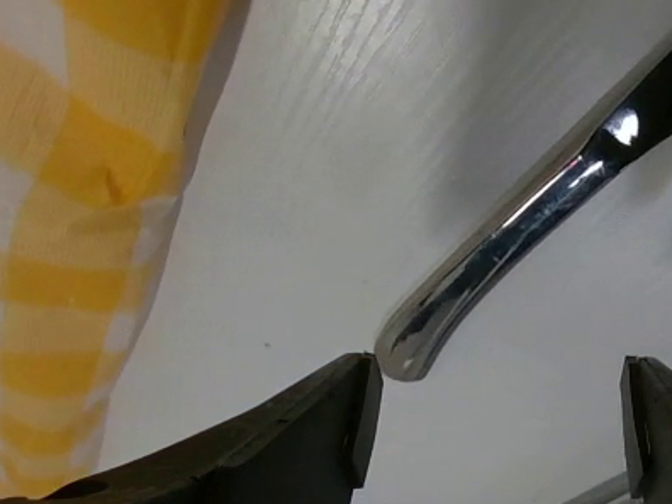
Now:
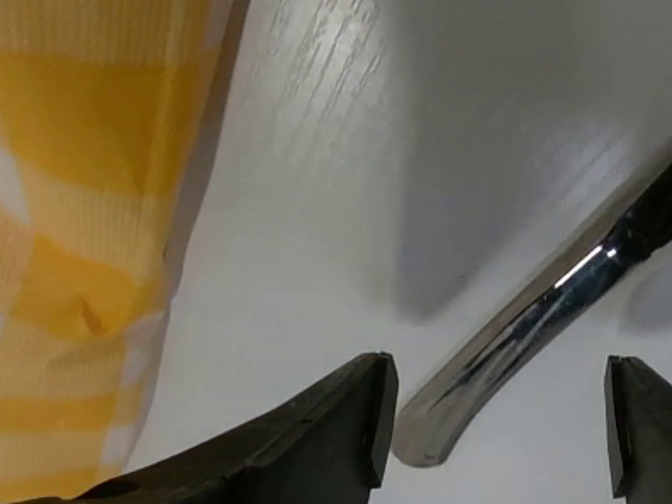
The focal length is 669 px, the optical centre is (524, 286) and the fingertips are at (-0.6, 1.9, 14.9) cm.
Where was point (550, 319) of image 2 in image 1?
[532, 229]
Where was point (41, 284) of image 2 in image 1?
[71, 147]
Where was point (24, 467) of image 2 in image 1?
[33, 339]
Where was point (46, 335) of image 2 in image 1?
[70, 199]
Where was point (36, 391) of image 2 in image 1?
[54, 255]
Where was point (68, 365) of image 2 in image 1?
[86, 233]
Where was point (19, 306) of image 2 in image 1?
[48, 169]
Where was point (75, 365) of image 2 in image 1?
[92, 234]
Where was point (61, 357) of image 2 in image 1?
[81, 222]
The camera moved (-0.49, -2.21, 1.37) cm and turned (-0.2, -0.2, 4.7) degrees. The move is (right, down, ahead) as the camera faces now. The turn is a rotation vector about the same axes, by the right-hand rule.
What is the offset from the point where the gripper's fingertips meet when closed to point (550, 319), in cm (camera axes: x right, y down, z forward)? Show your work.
Match in image 1: (532, 229)
Lens distortion: small
Corrected for the turn = (532, 229) rotated by (0.2, 0.2, -4.7) degrees = (530, 226)
Disparity in y = 226 - 319 = -93 px
Pixels from centre = 226 - 286 = -60 px
Depth = (focal length * move down - pixels from centre * move ahead) / disparity = (669 * (-2.21) - (-60) * 1.37) / (-93) = (-1478.49 - (-82.2)) / (-93) = -1396.29 / (-93) = 15.0 cm
Right of the camera = (x - centre x) * depth / focal length = (550 - 524) * 15.0 / 669 = 0.6 cm
Down from the camera = (y - centre y) * depth / focal length = (319 - 286) * 15.0 / 669 = 0.7 cm
From the fingertips = (right, down, depth) - fingertips = (0.6, 0.7, 15.0) - (-0.6, 1.9, 14.9) = (1.2, -1.2, 0.1) cm
Would the fingertips close on that exact spot? maybe
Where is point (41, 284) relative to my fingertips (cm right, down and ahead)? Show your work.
Match in image 1: (71, 147)
Lens distortion: small
Corrected for the turn = (71, 147) rotated by (0.2, 0.2, -4.7) degrees = (64, 182)
Disparity in y = 182 - 284 = -102 px
Pixels from centre = 182 - 286 = -104 px
Depth = (focal length * move down - pixels from centre * move ahead) / disparity = (669 * (-2.21) - (-104) * 1.37) / (-102) = (-1478.49 - (-142.48)) / (-102) = -1336.01 / (-102) = 13.1 cm
Right of the camera ≈ -9.6 cm
Down from the camera ≈ -0.1 cm
From the fingertips = (right, down, depth) - fingertips = (-9.6, -0.1, 13.1) - (-0.6, 1.9, 14.9) = (-9.0, -2.0, -1.8) cm
Would the fingertips close on that exact spot? no
